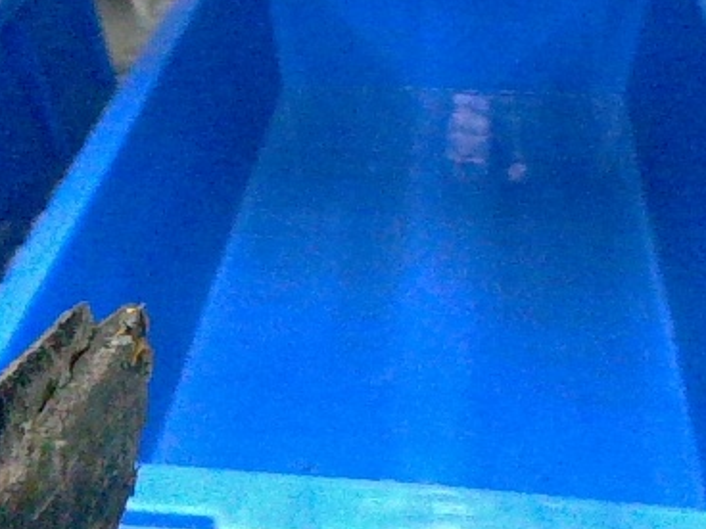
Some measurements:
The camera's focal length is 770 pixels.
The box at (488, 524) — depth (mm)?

230 millimetres

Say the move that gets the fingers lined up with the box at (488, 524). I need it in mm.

15 millimetres right, 140 millimetres down

